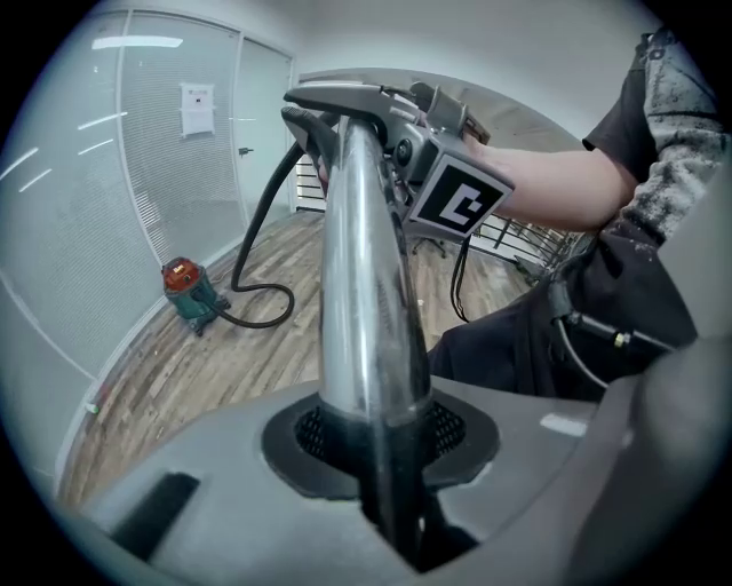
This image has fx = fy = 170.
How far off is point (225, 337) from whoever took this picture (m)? 0.93 m
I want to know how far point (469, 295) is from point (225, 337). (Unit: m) 2.02 m
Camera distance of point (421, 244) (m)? 2.18 m
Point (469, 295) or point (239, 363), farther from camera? Point (469, 295)
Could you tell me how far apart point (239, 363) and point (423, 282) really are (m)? 1.57 m
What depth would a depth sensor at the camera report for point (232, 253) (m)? 1.59 m
